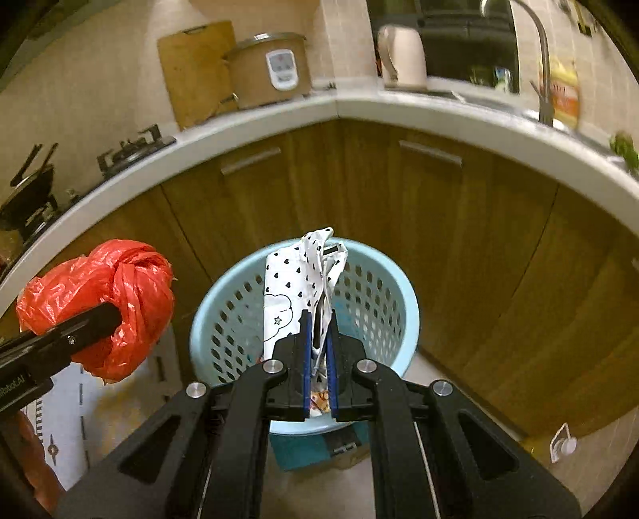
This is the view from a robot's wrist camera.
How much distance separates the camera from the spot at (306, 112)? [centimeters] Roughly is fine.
49 cm
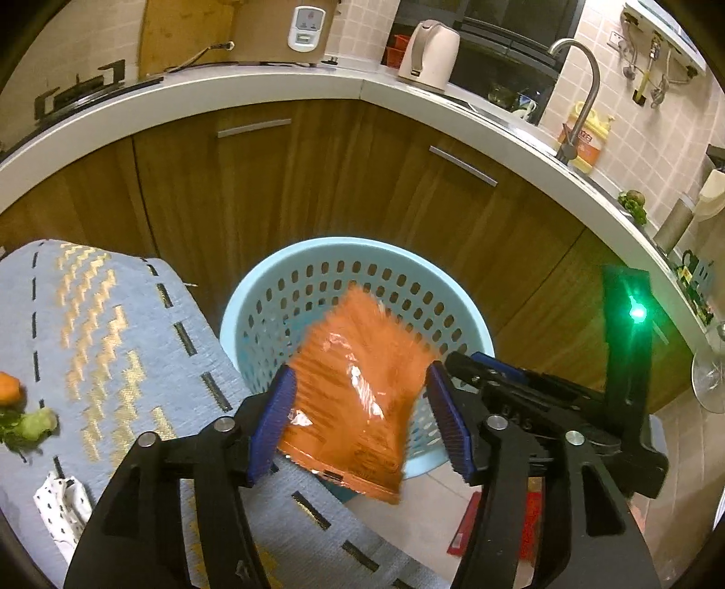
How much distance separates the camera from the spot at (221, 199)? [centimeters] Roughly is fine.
42 cm
